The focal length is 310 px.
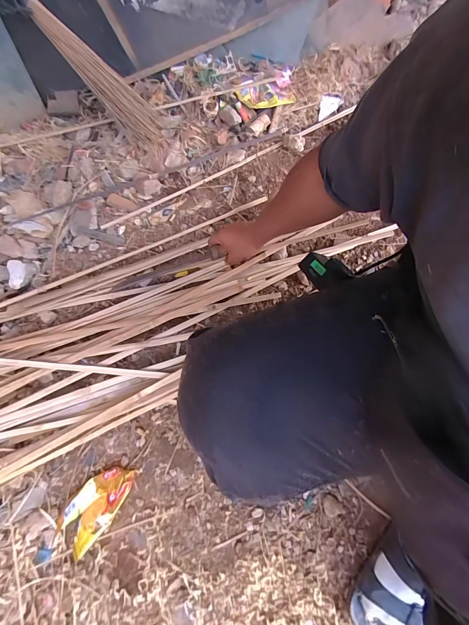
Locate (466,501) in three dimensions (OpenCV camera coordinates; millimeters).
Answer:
(146, 113, 221)

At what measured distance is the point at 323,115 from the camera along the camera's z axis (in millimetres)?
890

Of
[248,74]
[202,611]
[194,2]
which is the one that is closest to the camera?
[202,611]

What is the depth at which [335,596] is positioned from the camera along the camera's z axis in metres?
0.64

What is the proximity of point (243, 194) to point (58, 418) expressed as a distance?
0.69 meters

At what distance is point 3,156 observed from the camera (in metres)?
0.88

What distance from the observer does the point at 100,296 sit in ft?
2.56

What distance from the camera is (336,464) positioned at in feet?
1.10

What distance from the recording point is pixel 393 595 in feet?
1.96

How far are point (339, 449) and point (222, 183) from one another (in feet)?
2.46

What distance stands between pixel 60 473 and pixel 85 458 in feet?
0.18

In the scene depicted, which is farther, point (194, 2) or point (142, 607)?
point (194, 2)

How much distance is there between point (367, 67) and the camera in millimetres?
902

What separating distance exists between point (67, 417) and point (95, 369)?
113 mm

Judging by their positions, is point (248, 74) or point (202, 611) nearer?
point (202, 611)

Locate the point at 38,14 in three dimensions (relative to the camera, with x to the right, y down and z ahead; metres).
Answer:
(-0.480, -0.737, 0.648)

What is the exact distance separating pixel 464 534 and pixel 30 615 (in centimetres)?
76.8

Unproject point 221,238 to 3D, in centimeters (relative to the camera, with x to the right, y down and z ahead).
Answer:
(-2.8, -16.8, 63.7)

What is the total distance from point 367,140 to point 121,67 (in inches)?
37.18

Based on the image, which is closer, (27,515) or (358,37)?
(27,515)

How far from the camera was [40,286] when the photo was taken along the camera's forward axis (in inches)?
31.05

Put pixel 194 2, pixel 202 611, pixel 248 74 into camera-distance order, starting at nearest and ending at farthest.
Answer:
pixel 202 611 → pixel 194 2 → pixel 248 74

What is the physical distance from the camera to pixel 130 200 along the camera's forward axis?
0.84 meters
